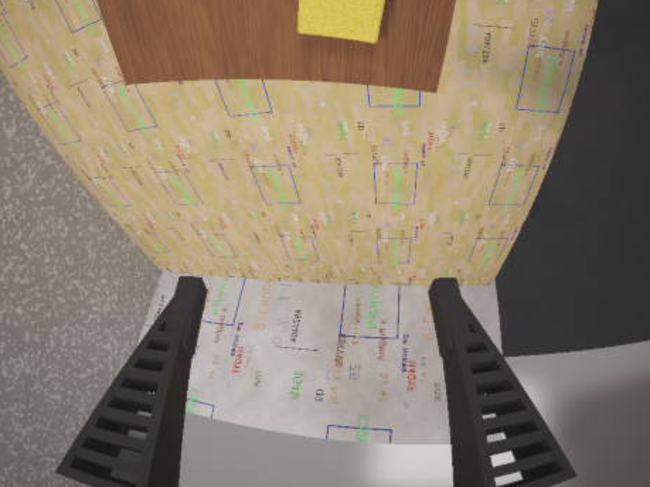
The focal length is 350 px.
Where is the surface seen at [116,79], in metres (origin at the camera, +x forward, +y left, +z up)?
(0.353, 0.267, 0.206)

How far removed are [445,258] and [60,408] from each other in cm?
78.4

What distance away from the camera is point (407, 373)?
2.017ft

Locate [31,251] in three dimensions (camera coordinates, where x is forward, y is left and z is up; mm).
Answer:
(437, 492, -23)

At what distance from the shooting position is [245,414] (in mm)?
610

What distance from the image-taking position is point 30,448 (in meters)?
0.378

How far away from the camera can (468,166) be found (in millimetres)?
418

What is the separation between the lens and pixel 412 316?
26.62 inches

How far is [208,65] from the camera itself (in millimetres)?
335

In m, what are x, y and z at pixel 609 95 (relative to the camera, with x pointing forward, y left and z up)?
(1.011, -1.203, 0.590)

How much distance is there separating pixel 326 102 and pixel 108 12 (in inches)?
11.01

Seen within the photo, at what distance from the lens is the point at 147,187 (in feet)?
1.764

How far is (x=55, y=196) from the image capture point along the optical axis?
48.5cm

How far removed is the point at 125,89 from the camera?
367 millimetres

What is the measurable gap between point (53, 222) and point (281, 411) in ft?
1.792
